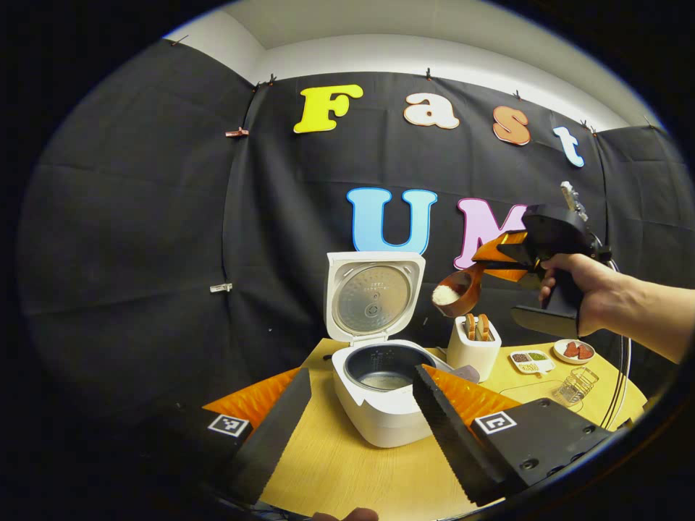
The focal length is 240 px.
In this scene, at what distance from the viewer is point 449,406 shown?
0.265ft

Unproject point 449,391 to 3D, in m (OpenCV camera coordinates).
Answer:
(0.054, 0.079, 0.096)

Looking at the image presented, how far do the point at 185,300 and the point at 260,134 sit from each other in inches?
31.95

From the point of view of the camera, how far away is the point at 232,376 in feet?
2.70

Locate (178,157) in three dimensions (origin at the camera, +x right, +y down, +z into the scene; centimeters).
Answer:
(-57.5, -39.7, 55.4)

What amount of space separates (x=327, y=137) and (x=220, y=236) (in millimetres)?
611

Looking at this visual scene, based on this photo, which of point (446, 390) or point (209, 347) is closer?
point (446, 390)

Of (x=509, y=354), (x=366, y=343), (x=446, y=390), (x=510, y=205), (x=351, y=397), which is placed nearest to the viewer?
(x=446, y=390)

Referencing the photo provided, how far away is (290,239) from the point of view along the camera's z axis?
0.86 meters

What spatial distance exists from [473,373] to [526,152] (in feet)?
3.27

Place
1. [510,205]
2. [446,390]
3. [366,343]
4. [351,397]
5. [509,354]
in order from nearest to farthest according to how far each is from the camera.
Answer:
[446,390] → [351,397] → [366,343] → [509,354] → [510,205]

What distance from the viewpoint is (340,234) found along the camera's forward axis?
0.84 metres

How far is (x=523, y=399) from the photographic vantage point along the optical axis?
14.38 inches

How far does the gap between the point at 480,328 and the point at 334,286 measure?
43.8 cm

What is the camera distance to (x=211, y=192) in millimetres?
743

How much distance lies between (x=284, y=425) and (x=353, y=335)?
480mm

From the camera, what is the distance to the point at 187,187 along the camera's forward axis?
2.057 feet

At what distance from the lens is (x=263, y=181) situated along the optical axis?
83.2 cm

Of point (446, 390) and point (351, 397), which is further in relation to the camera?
point (351, 397)

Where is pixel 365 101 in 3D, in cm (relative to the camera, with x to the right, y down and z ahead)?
(6.6, -75.1, 74.9)

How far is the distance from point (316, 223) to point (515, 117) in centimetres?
106.2

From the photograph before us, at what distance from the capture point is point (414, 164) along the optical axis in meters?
0.77

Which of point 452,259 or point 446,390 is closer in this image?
point 446,390
